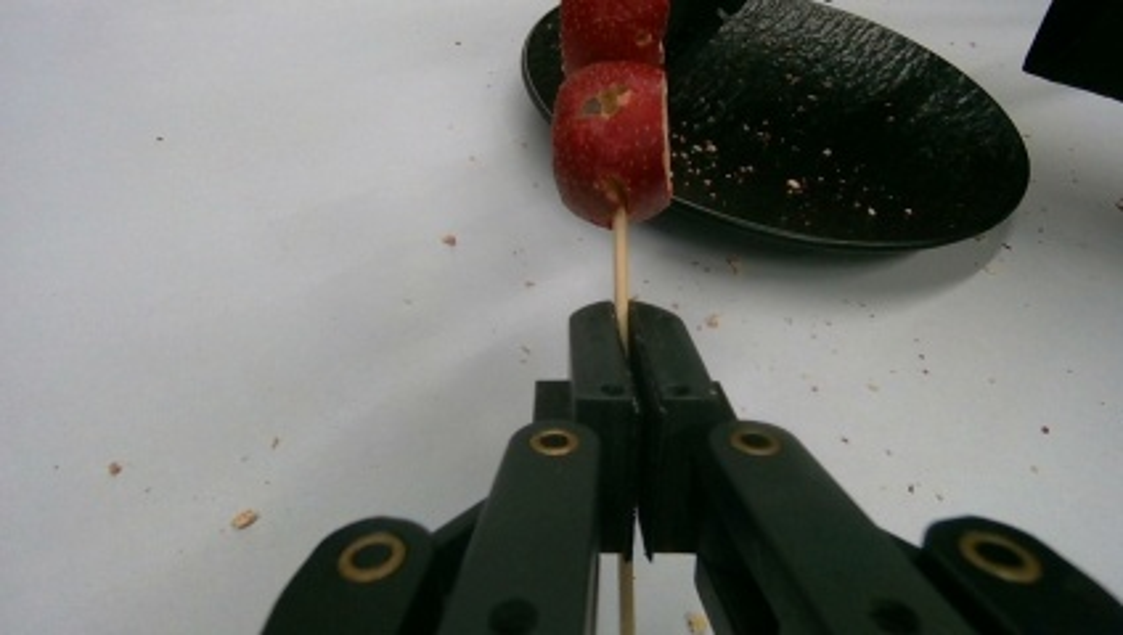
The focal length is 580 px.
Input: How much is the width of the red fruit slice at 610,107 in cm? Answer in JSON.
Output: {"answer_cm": 2}
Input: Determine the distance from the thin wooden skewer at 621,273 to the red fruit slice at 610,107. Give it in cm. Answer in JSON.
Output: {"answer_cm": 3}
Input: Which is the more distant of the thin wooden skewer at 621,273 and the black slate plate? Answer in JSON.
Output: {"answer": "black slate plate"}
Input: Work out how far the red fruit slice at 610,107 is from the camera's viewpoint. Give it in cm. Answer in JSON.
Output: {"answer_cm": 10}
